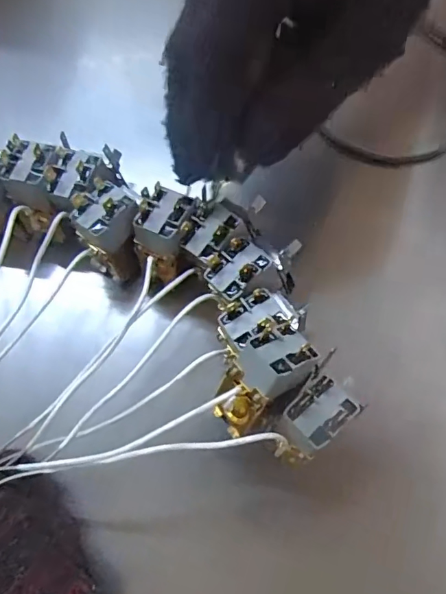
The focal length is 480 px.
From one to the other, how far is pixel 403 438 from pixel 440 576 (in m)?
0.11

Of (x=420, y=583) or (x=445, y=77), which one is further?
(x=420, y=583)

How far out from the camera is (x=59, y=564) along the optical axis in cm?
21.5

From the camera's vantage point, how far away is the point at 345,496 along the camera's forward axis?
417 millimetres

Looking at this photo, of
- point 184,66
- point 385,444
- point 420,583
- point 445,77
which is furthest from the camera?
point 385,444

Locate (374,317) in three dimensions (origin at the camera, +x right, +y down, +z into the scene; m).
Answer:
(0.144, 0.019, 0.452)

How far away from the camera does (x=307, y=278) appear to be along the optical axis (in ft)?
1.49

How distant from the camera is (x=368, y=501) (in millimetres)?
414

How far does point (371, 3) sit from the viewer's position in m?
0.20

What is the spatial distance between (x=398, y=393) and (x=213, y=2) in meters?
0.36

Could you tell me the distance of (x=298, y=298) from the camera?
455mm

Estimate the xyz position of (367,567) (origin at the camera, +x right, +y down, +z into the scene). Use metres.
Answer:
(0.116, 0.217, 0.381)

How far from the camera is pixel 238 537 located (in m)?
0.39

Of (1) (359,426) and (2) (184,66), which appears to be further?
(1) (359,426)

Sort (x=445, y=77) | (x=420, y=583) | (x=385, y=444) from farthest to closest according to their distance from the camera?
(x=385, y=444) > (x=420, y=583) > (x=445, y=77)

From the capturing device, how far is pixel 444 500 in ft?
1.33

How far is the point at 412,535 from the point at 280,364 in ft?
0.95

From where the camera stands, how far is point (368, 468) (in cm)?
42.8

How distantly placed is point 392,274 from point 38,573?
36.3 cm

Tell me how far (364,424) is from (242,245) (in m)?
0.28

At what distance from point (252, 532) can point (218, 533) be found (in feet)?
0.10

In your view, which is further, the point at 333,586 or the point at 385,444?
the point at 385,444

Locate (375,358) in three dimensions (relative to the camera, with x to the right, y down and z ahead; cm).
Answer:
(14.5, 5.8, 45.2)
